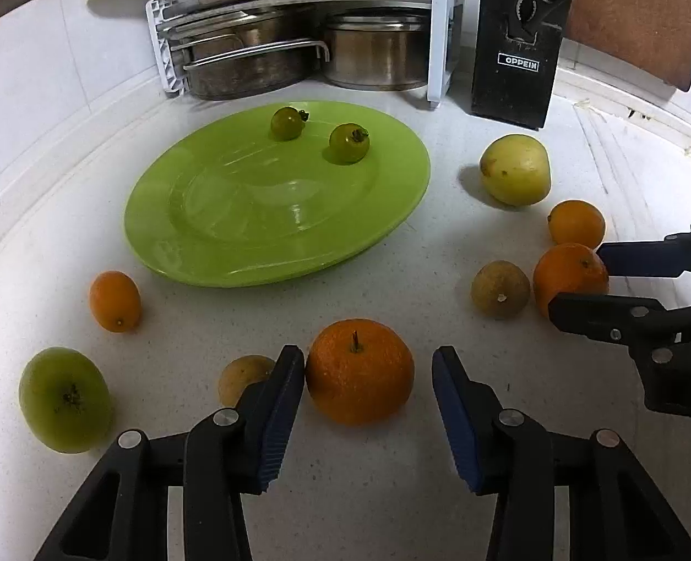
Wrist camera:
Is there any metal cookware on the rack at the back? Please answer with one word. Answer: Yes
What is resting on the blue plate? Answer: The plate is green; two small green fruits rest on it.
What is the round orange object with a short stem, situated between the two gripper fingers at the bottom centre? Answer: It is an orange citrus fruit, such as a mandarin.
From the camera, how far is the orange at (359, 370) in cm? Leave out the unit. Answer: 10.7
